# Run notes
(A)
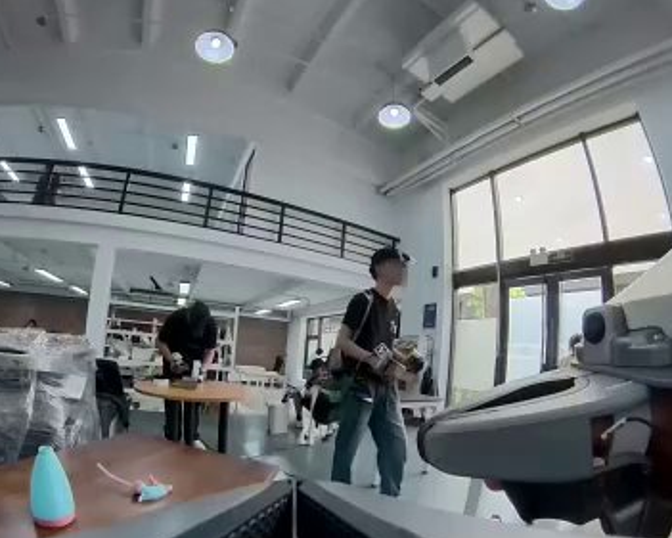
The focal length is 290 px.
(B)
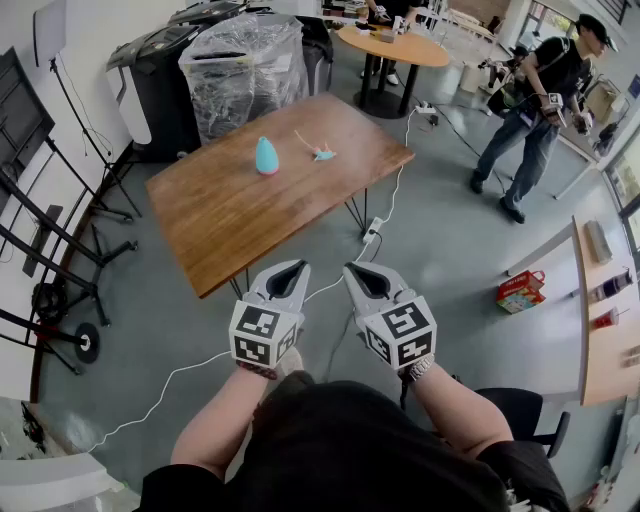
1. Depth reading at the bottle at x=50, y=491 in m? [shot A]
0.24
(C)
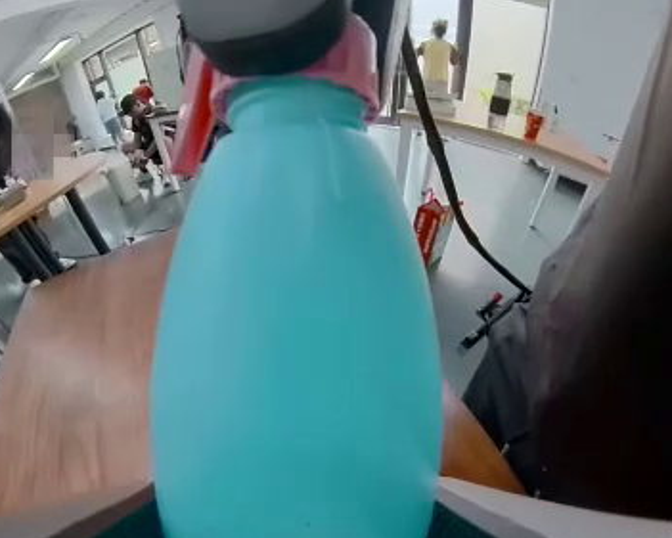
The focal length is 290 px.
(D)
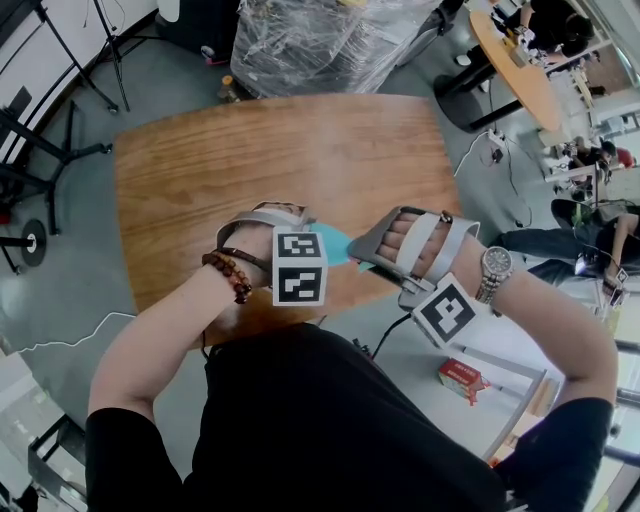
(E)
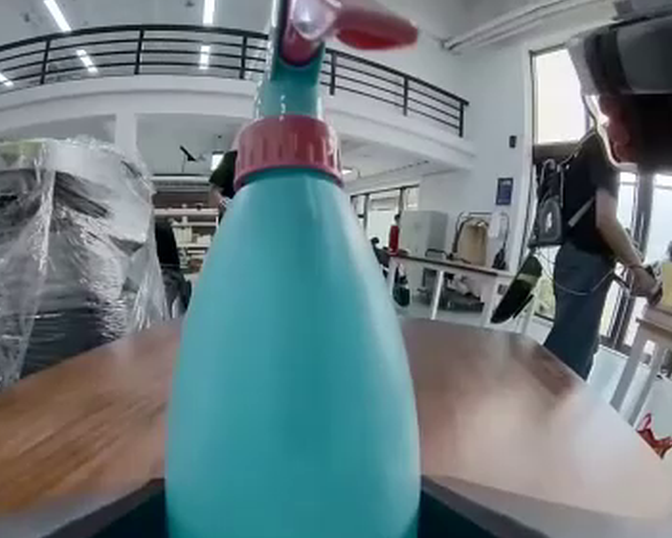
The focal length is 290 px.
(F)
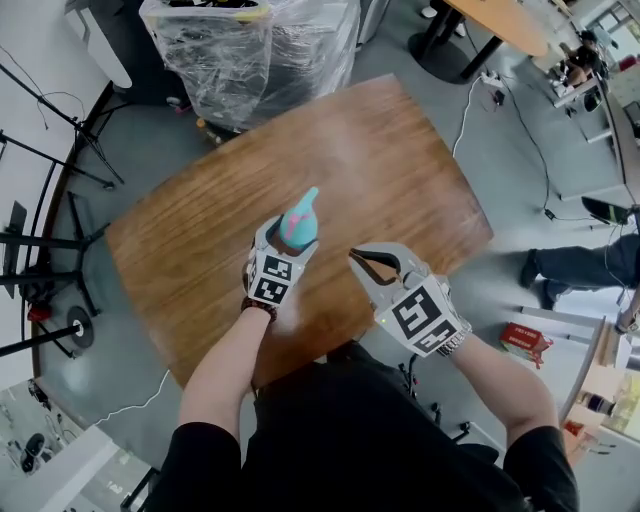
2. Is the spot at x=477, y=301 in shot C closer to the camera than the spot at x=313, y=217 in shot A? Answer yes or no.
yes
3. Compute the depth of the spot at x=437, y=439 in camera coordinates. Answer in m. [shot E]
0.18
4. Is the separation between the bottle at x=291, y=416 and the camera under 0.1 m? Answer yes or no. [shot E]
yes
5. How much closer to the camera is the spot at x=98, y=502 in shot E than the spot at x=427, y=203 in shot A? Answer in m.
5.39
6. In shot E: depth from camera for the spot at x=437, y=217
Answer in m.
4.81
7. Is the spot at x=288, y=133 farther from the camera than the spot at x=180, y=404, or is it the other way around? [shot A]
spot at x=288, y=133
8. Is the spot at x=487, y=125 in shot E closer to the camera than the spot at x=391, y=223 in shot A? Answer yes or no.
yes
